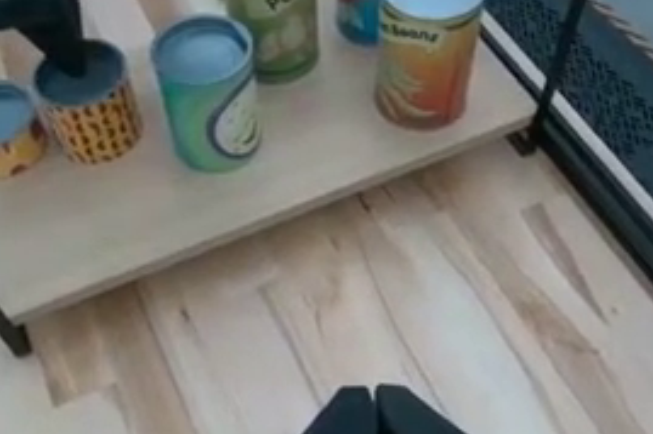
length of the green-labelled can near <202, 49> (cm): 10
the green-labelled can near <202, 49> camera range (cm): 51
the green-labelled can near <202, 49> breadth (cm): 6
